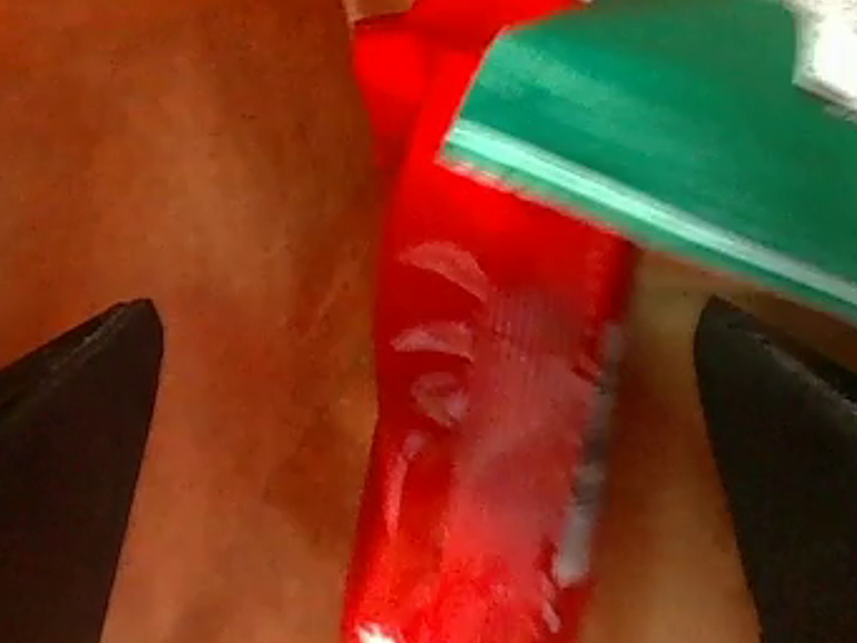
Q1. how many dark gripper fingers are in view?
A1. two

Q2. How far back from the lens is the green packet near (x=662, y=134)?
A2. 11.0 centimeters

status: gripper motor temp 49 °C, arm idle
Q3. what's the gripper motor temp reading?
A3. 49 °C

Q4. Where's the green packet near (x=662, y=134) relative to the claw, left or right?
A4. right

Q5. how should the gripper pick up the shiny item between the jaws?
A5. Close the jaws gently on its sides so the soft wrapper isn't crushed or torn.

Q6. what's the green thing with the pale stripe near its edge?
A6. part of a green packet or wrapper

